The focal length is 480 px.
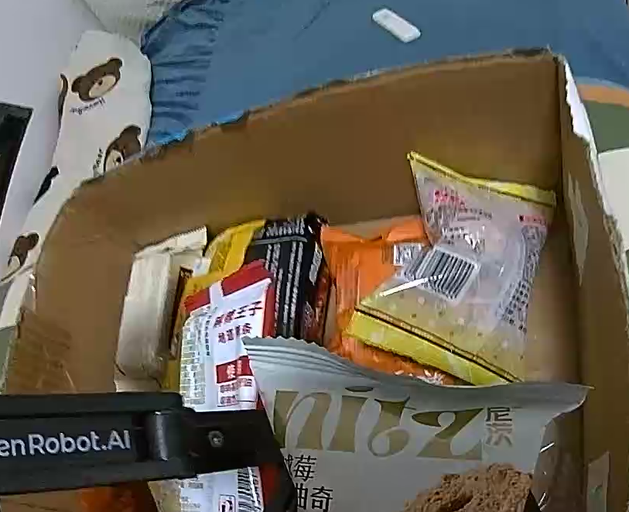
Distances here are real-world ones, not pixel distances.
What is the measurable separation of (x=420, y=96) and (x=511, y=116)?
0.160ft

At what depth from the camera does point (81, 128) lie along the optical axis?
50.81 inches

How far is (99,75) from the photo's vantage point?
4.348ft

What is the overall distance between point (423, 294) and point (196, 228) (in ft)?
0.694

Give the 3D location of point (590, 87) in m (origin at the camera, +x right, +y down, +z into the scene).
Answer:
(0.212, -0.150, 0.324)

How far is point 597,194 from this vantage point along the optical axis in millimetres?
147

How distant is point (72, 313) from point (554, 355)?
1.113ft

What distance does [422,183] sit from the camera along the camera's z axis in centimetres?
25.3

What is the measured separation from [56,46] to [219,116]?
0.838 m

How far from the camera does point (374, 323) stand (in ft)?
0.719

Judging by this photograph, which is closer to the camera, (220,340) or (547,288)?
(220,340)

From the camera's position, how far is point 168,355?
0.331 m

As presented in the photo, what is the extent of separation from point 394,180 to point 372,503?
225 mm

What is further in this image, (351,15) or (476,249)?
(351,15)

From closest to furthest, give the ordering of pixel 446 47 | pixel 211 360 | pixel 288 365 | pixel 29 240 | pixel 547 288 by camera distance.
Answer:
pixel 288 365, pixel 211 360, pixel 547 288, pixel 446 47, pixel 29 240

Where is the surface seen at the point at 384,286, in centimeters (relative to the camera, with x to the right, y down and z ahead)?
(3.3, 1.4, 22.2)

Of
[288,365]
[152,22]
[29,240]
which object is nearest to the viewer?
[288,365]

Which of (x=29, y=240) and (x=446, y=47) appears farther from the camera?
(x=29, y=240)

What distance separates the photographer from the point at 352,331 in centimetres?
22.3

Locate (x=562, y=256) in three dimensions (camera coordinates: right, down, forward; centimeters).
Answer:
(13.2, -0.4, 23.1)

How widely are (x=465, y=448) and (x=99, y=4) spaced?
1959 mm

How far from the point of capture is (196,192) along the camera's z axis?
331mm

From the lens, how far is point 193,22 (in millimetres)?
1452
